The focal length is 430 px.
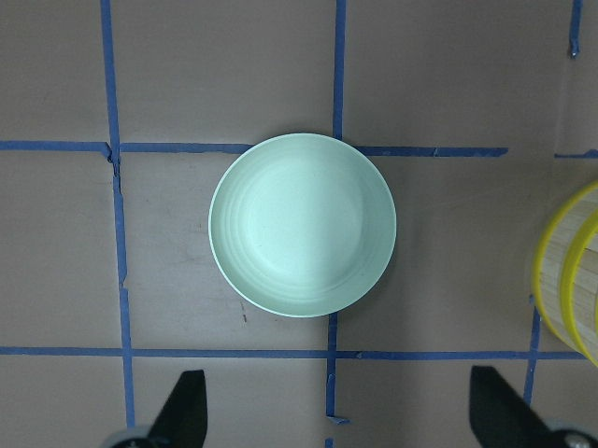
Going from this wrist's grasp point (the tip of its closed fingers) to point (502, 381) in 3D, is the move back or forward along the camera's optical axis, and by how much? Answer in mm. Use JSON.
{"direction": "back", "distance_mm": 25}

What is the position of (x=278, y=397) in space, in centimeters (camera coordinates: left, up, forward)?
(2.7, -20.9, 52.7)

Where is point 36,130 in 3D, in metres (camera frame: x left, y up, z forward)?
(0.284, 0.103, 0.464)

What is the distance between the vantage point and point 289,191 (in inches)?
18.75

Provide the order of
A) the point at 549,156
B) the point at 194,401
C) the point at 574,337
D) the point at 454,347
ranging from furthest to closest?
1. the point at 454,347
2. the point at 549,156
3. the point at 574,337
4. the point at 194,401

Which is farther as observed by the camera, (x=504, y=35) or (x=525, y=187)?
(x=525, y=187)

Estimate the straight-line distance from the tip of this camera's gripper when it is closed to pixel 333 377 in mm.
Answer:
385

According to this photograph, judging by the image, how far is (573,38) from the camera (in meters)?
0.455

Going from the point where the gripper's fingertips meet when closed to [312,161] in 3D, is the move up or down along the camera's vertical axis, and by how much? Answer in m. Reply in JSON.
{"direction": "up", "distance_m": 0.127}

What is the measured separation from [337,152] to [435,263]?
0.568ft

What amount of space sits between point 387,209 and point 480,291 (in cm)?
15.7

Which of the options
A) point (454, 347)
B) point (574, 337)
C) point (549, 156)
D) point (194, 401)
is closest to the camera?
point (194, 401)

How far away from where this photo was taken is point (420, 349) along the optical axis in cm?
51.8

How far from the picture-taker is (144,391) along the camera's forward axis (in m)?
0.523

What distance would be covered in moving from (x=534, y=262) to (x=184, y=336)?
415 mm

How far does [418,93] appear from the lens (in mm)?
463

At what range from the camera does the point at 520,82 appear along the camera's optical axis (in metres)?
0.462

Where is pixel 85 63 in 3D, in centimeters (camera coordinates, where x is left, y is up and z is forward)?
(22.6, 17.1, 45.2)

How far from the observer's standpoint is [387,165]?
0.477m

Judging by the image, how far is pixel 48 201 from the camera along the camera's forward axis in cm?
47.8

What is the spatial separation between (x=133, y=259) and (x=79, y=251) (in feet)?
0.196

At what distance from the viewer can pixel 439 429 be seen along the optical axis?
538 millimetres

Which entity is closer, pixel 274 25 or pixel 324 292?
pixel 274 25

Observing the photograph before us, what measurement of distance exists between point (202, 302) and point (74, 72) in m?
0.284

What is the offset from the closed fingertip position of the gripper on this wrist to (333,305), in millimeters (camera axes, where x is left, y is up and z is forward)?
(-23, -32, 323)

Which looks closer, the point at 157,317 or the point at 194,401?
the point at 194,401

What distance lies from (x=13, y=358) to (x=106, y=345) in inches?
4.46
